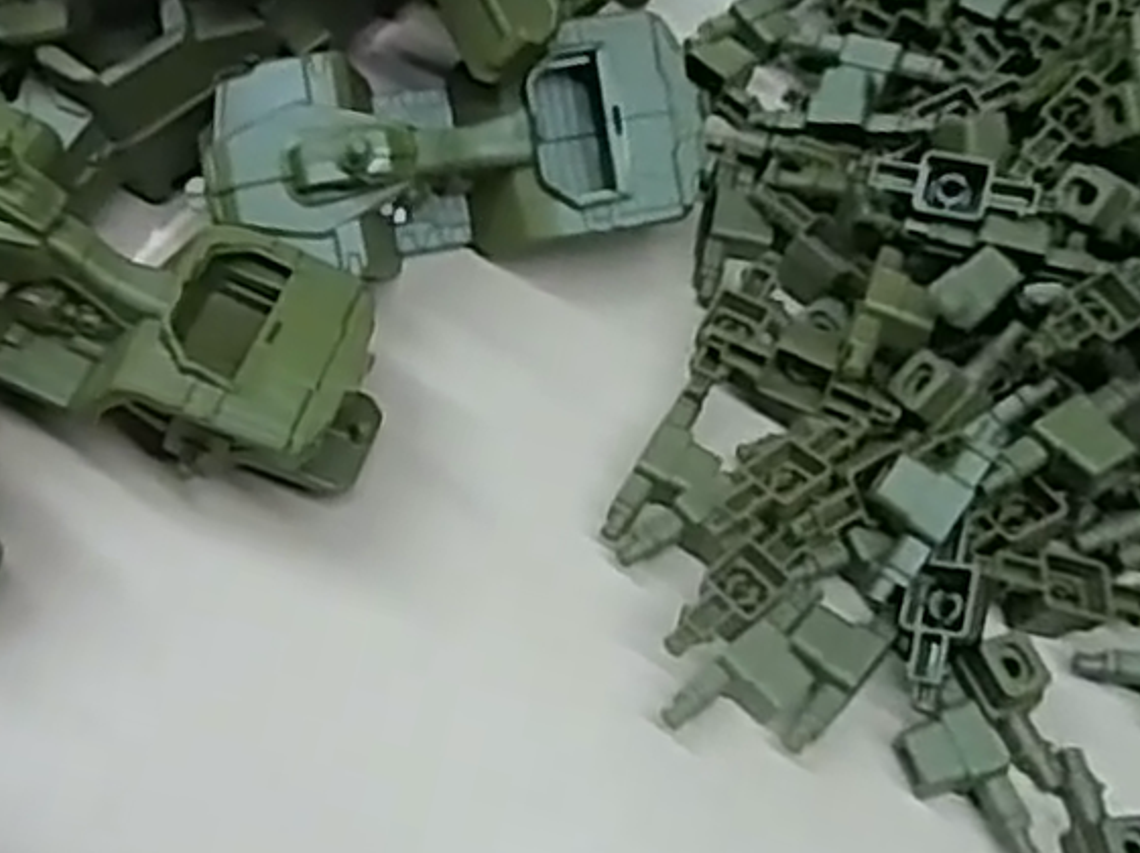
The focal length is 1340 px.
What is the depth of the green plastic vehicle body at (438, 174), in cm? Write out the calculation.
Opposite edges: (205, 186), (700, 116)
Physical span ≈ 18.3 cm
Span in pixels = √((700 − 205)² + (186 − 116)²) = 500 px
Depth = focal length × physical span ÷ span in pixels = 1340 × 18.3 ÷ 500 = 49.0 cm
